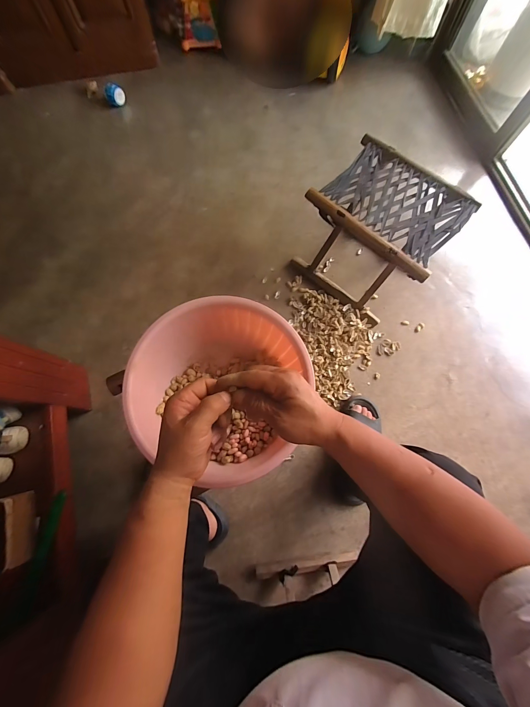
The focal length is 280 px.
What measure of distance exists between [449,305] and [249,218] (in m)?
0.752

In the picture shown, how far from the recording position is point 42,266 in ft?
2.964

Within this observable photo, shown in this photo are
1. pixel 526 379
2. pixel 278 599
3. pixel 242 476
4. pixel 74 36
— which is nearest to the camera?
pixel 242 476

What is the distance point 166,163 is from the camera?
1.045 meters

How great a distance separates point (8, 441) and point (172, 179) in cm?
96.6

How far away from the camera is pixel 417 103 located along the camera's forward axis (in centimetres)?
111.2

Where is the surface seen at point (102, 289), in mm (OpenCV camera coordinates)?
(-535, -211, 908)

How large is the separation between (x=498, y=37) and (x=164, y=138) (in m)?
1.368

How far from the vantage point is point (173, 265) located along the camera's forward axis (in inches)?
37.11

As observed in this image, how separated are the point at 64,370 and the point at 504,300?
149.3 cm

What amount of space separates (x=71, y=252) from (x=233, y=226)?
0.553 metres

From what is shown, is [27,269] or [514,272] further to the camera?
[514,272]

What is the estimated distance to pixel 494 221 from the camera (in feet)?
3.496

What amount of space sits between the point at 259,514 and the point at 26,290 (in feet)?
3.228

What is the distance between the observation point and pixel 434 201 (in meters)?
0.678

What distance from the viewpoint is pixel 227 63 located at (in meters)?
1.099

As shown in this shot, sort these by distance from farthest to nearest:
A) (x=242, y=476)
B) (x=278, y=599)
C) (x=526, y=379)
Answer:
1. (x=526, y=379)
2. (x=278, y=599)
3. (x=242, y=476)

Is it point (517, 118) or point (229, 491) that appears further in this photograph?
point (517, 118)

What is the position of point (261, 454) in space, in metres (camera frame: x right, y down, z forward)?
(-0.005, 0.171, 0.468)

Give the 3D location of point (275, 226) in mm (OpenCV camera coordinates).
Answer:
(38, -456, 992)

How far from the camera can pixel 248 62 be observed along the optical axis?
108.5 cm

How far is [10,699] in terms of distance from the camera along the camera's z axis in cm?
39.9

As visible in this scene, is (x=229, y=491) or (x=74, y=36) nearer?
(x=229, y=491)
